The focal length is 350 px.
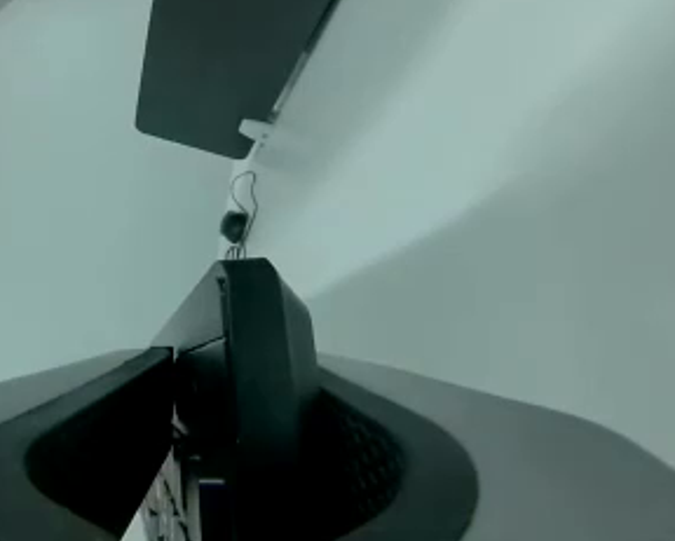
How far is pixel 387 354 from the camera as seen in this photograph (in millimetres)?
234

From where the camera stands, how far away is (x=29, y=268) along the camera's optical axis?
3.338 ft

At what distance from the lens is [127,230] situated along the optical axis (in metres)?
1.272

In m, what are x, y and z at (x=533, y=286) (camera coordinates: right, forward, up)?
(0.084, 0.157, -0.010)

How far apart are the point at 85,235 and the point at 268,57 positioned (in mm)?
1147

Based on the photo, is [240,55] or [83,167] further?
[83,167]

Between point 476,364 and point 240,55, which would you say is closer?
point 476,364

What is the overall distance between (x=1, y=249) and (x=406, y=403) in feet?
5.064

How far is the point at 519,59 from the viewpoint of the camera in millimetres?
168

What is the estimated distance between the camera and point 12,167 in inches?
42.43

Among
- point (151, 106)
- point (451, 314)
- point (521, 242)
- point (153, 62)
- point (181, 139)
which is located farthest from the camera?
point (181, 139)

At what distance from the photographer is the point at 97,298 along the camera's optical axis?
112.6 cm

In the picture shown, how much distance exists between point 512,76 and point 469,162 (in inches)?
2.06

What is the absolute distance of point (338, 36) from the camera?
1.319ft

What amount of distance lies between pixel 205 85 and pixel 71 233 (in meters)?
1.060

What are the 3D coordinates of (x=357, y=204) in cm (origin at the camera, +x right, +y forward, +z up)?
(1.8, 30.3, 5.4)

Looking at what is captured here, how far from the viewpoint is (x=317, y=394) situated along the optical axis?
94 mm

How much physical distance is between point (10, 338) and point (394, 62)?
1.392 metres

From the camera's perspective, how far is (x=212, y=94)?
525mm

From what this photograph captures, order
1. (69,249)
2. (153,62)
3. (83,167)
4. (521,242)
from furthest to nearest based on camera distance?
1. (83,167)
2. (69,249)
3. (153,62)
4. (521,242)

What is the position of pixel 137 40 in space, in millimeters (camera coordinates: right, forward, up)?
(-1245, 1703, 1455)

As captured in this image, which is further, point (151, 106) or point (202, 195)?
point (202, 195)

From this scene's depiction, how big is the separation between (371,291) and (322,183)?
0.158 metres
